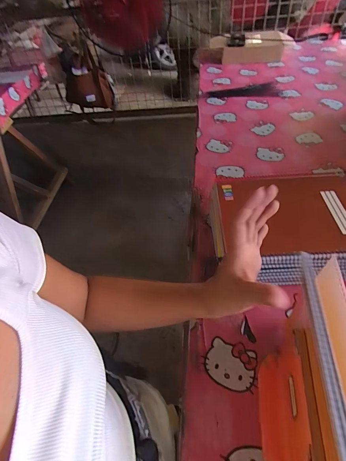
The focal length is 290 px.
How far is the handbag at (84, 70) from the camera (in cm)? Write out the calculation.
Endpoints: (82, 39), (82, 109)
Physical size ≈ 39.2 cm
Apparent size = 109 - 39 = 70 px
Depth = focal length · physical size / apparent size = 290 · 39.2 / 70 = 162.4 cm
